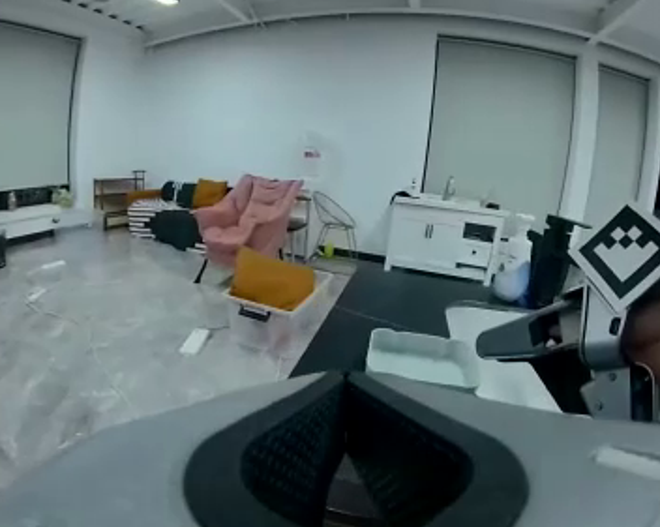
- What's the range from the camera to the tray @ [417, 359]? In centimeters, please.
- 30.7 cm
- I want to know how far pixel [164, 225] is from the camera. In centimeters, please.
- 304.8 cm
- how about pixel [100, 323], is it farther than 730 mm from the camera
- yep
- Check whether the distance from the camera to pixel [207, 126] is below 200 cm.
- nope
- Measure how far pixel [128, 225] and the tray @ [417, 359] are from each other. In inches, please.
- 171.8 in
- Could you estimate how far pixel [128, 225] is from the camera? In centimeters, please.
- 349.1 cm
